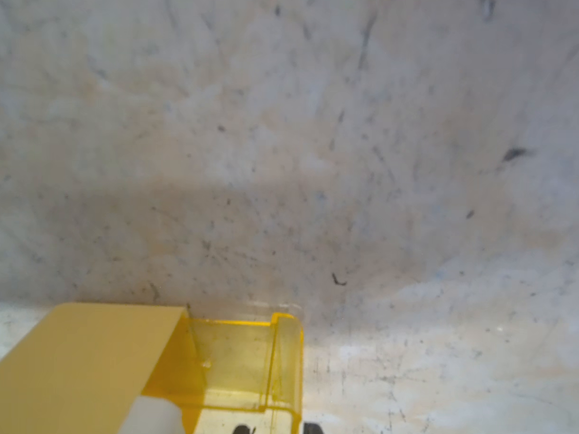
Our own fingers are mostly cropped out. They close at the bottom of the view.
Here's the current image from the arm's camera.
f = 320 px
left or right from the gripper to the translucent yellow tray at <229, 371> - left
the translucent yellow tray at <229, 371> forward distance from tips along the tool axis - 2.2 cm
